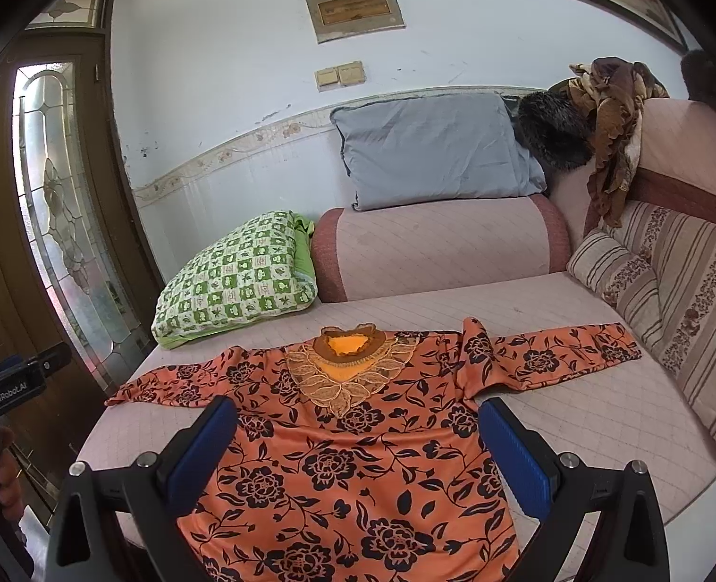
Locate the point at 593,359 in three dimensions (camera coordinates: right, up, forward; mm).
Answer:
(420, -113, 380)

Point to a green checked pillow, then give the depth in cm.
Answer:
(237,276), 72.2 cm

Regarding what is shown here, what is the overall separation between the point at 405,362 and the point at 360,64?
0.98 m

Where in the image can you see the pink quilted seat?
(601, 404)

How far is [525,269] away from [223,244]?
897mm

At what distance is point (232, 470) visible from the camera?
1.106 ft

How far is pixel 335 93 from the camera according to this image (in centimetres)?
86.3

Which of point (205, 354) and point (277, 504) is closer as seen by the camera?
point (277, 504)

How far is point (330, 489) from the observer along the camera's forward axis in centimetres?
29.7

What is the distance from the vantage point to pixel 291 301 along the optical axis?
0.73 meters

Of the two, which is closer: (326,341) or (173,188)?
(326,341)

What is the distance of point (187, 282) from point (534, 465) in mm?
868

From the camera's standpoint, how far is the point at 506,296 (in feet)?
2.17

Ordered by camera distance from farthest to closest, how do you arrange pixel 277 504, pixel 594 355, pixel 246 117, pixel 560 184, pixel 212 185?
pixel 212 185 → pixel 246 117 → pixel 560 184 → pixel 594 355 → pixel 277 504

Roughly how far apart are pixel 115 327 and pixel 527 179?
1.64 metres

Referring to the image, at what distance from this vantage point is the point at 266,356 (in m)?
0.60

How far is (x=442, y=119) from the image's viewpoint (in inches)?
30.30

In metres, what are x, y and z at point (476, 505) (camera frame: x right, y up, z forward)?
(0.135, -0.236, 0.238)

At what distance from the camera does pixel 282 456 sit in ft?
1.18
